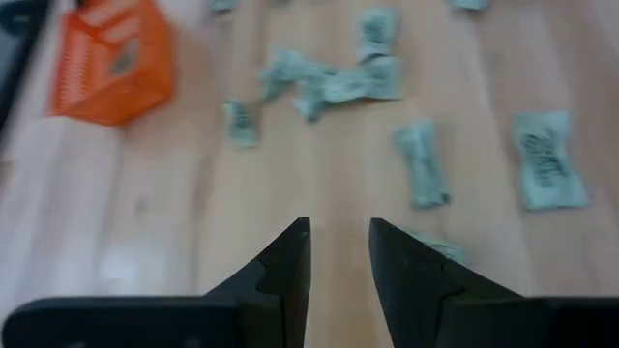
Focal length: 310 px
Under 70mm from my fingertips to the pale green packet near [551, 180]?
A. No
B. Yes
A.
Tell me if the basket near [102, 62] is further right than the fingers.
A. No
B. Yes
A.
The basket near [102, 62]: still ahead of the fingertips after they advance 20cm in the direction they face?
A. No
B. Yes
B.
